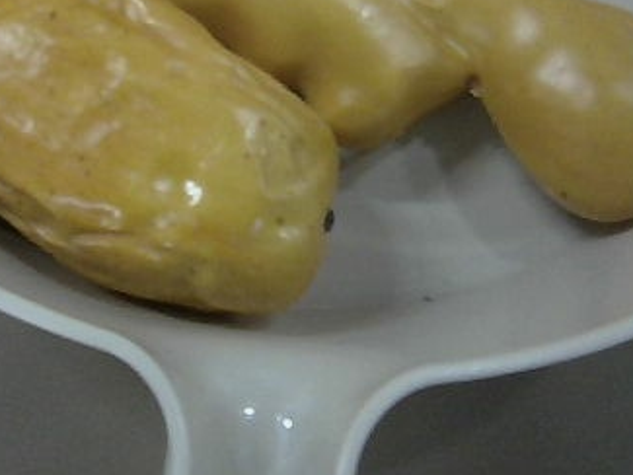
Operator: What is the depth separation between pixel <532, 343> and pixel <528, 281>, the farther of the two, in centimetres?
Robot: Roughly 3.9 cm
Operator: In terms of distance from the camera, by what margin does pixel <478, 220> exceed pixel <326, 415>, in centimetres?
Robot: Roughly 5.4 cm
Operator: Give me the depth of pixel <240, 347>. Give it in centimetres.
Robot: Roughly 17.3 cm
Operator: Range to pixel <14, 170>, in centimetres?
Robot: Roughly 16.7 cm
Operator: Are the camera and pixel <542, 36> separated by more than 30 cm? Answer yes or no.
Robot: No
